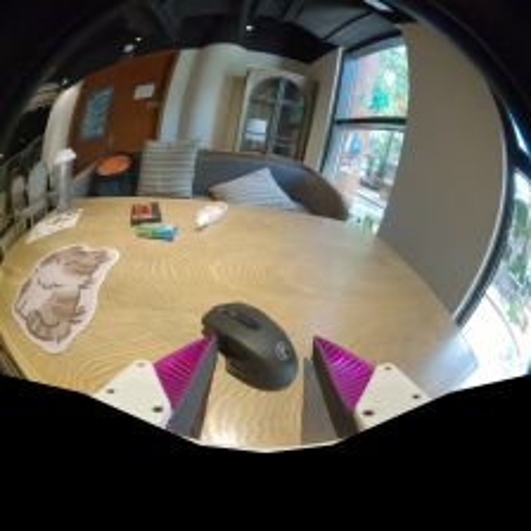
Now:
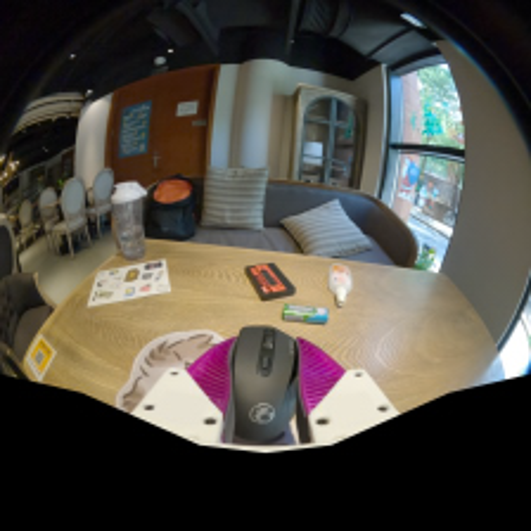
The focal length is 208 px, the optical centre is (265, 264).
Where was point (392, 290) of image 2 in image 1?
[274, 225]
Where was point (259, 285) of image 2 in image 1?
[133, 215]
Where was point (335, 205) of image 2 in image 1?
[264, 172]
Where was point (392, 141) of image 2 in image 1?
[337, 117]
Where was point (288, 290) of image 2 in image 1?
[155, 217]
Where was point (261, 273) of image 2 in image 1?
[142, 208]
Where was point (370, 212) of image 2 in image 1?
[302, 179]
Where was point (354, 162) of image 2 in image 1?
[299, 138]
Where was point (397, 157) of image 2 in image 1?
[341, 133]
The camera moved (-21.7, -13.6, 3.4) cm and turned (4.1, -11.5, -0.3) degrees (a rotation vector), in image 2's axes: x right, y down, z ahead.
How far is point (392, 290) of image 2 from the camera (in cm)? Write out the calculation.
Same point in image 1: (274, 225)
Lens distortion: too large to triangulate
Estimated depth: about 49.3 cm
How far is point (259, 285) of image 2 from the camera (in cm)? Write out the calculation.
Same point in image 1: (133, 215)
Lens distortion: too large to triangulate
Estimated depth: about 44.8 cm
